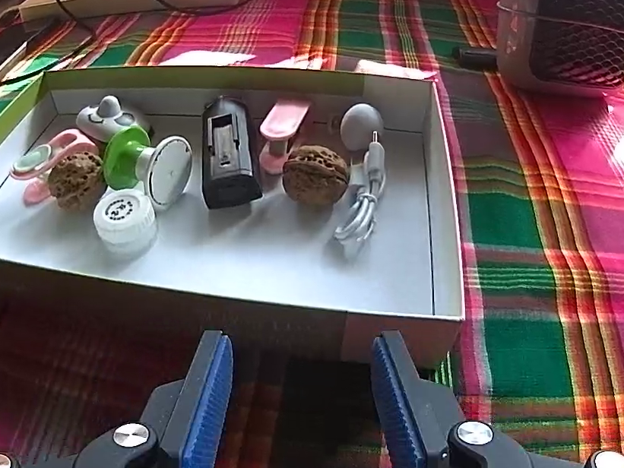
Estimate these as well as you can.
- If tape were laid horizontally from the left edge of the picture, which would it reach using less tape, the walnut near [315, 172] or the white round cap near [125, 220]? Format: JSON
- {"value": "the white round cap"}
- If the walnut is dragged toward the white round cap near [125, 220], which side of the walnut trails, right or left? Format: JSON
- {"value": "right"}
